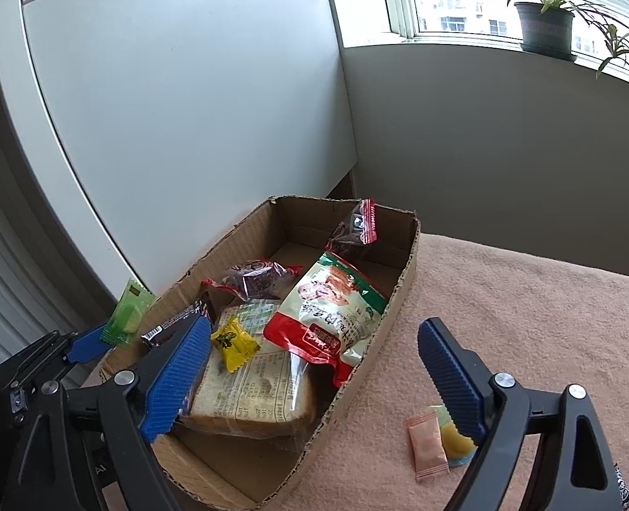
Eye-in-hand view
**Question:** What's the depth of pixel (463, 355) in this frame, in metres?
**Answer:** 0.082 metres.

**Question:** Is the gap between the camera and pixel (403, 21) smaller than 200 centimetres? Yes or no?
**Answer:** Yes.

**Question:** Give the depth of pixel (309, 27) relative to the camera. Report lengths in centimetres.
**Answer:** 44.9 centimetres.

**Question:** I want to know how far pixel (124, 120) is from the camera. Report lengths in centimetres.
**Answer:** 23.6 centimetres.

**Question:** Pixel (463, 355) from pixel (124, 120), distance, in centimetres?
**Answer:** 34.2 centimetres.

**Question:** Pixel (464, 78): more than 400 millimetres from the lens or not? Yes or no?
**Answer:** Yes.

